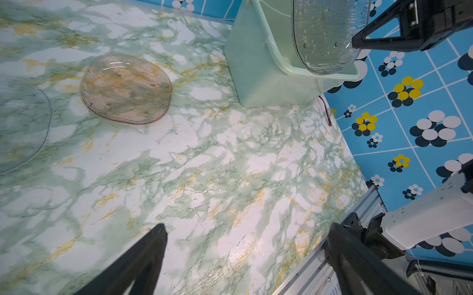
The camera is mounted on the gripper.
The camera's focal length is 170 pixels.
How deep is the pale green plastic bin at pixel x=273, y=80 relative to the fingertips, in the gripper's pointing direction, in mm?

322 millimetres

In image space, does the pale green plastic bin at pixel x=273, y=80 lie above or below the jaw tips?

above

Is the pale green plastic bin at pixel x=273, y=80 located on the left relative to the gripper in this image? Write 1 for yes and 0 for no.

0

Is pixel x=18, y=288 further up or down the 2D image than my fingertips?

down

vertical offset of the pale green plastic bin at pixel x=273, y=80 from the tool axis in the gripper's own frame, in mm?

30 millimetres up

